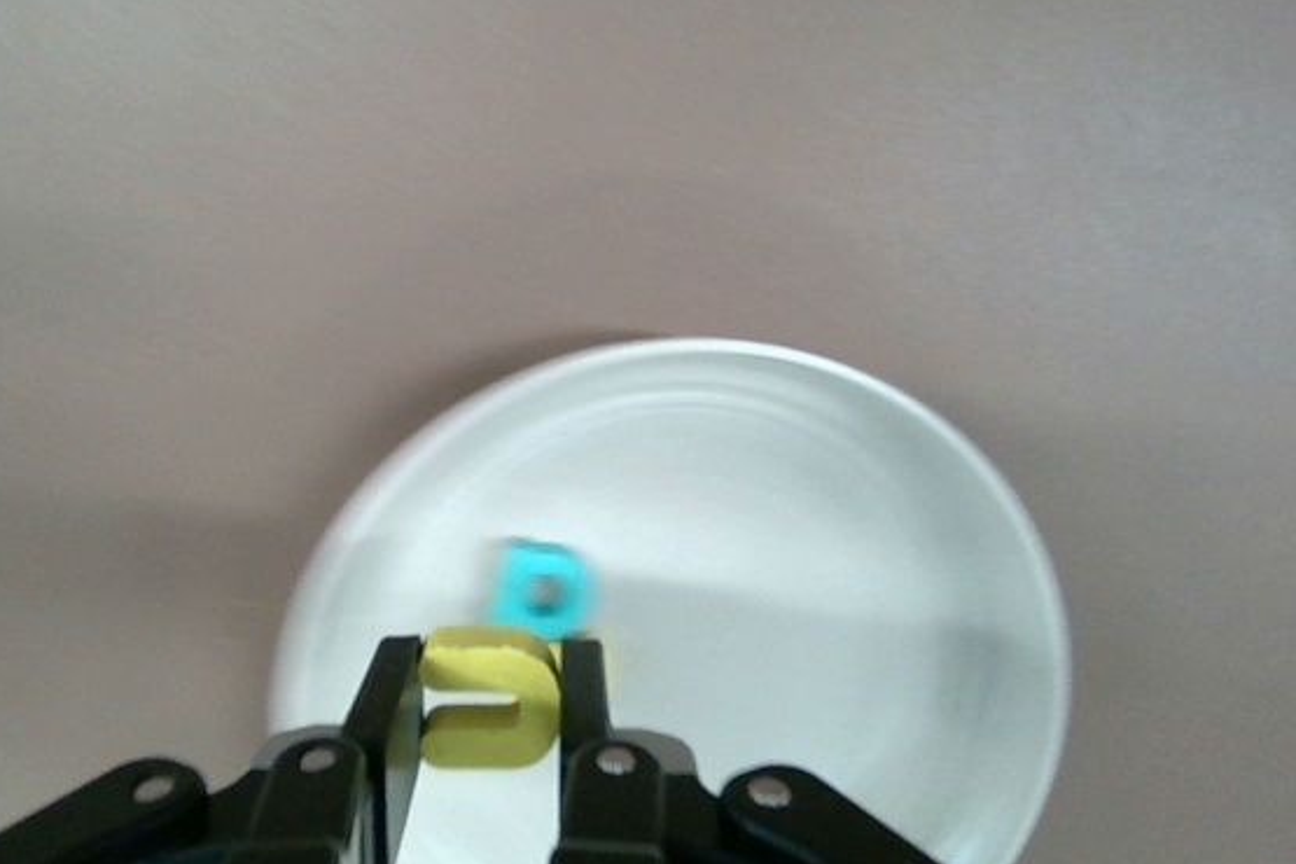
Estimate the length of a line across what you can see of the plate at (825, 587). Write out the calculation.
Physical size ≈ 18.3 cm
Opposite edges: (353, 498), (1068, 660)
Size in the image = sqrt((1068 - 353)^2 + (660 - 498)^2) = 733 px
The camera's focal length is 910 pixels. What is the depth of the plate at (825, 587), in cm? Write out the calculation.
Distance from the camera = focal length * physical size / size in the image = 910 * 18.3 / 733 = 22.7 cm
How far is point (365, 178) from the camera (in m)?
0.22
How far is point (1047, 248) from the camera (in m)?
0.23
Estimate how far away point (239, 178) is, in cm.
21.9
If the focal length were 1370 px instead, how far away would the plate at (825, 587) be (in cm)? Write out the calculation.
Distance from the camera = focal length * physical size / size in the image = 1370 * 18.3 / 733 = 34.2 cm
